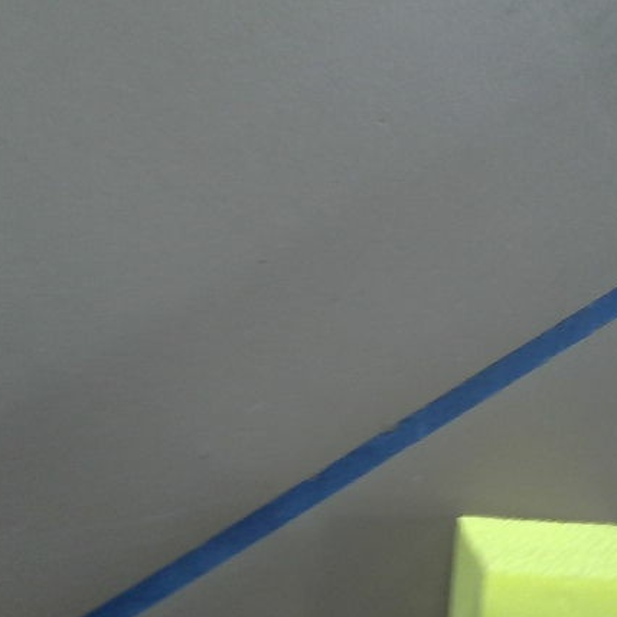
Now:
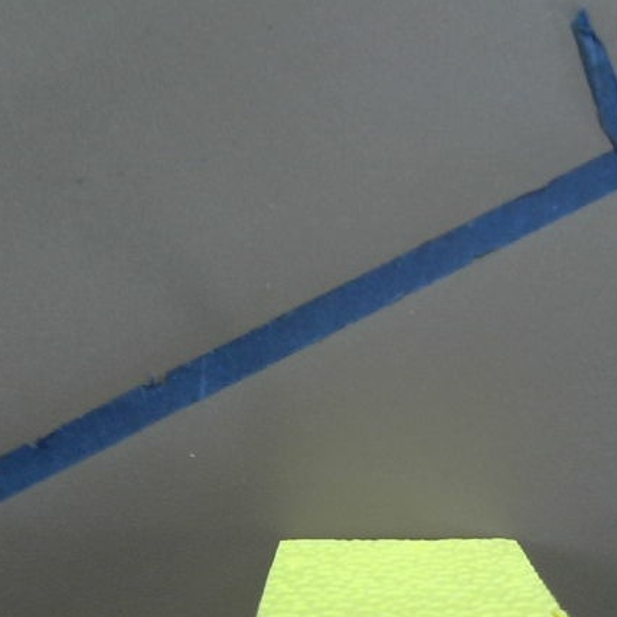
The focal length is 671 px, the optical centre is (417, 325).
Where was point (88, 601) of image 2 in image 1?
[353, 584]
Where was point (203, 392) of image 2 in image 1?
[421, 434]
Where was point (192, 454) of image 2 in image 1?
[416, 477]
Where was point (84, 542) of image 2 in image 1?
[348, 543]
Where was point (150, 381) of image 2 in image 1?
[386, 429]
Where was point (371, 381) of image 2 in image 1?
[532, 418]
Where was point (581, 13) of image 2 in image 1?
out of view
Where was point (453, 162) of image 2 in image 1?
[575, 265]
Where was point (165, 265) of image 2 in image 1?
[390, 351]
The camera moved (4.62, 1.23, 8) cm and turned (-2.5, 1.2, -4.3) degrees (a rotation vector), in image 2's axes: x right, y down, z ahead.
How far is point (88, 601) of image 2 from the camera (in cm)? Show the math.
Match in image 1: (353, 584)
Lens distortion: small
Without the rotation = (353, 584) rotated by (2.5, -1.2, 4.3) degrees = (322, 546)
Parallax in x = 322 - 88 = 234 px
Pixels from centre = 322 - 417 = -95 px
Depth = (focal length * move right - pixels from centre * move ahead) / parallax = (671 * 4.62 - (-95) * 8) / 234 = (3100.02 - (-760)) / 234 = 3860.02 / 234 = 16.5 cm
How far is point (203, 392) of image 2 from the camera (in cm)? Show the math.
Match in image 1: (421, 434)
Lens distortion: small
Without the rotation = (421, 434) rotated by (2.5, -1.2, 4.3) degrees = (400, 404)
Parallax in x = 400 - 203 = 197 px
Pixels from centre = 400 - 417 = -17 px
Depth = (focal length * move right - pixels from centre * move ahead) / parallax = (671 * 4.62 - (-17) * 8) / 197 = (3100.02 - (-136)) / 197 = 3236.02 / 197 = 16.4 cm
